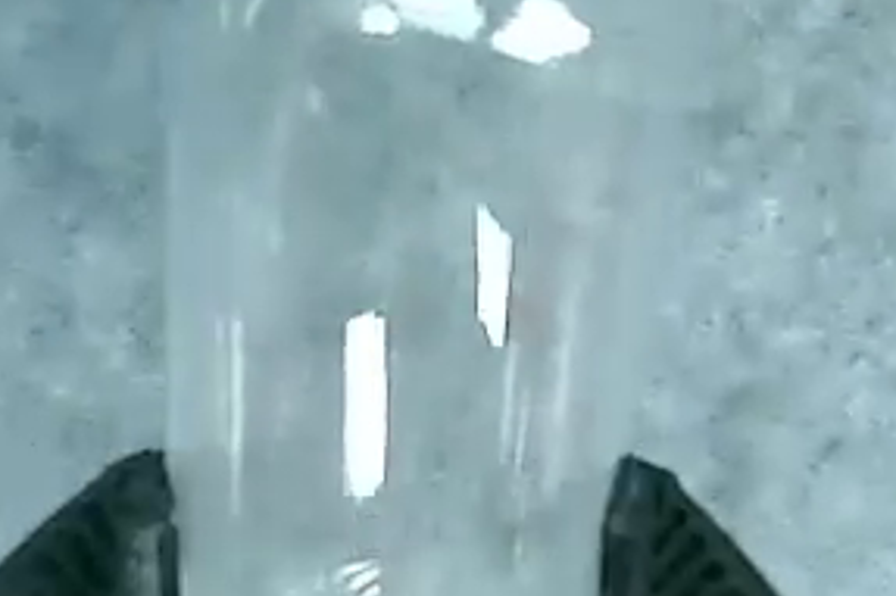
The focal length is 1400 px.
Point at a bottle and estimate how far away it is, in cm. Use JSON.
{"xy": [416, 138], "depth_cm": 14.6}
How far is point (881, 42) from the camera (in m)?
0.165
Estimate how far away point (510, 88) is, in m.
0.148
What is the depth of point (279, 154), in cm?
14.6
